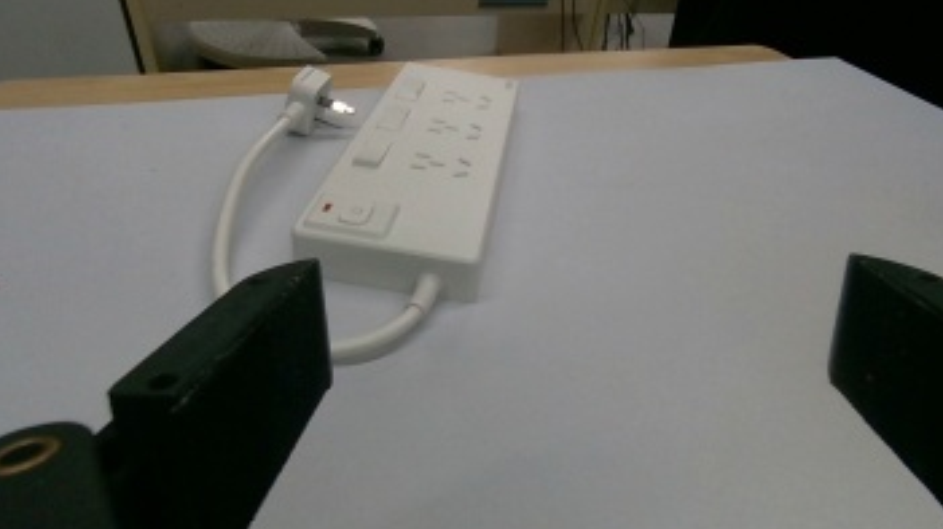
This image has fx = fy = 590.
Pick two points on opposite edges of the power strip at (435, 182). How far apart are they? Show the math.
Actual size ≈ 8.4 cm
Edges: (339, 163), (495, 194)
Size in the image = √((495 - 339)² + (194 - 163)²) = 159 px
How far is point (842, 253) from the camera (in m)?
0.35
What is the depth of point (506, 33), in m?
2.14
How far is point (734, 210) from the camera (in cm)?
37.5
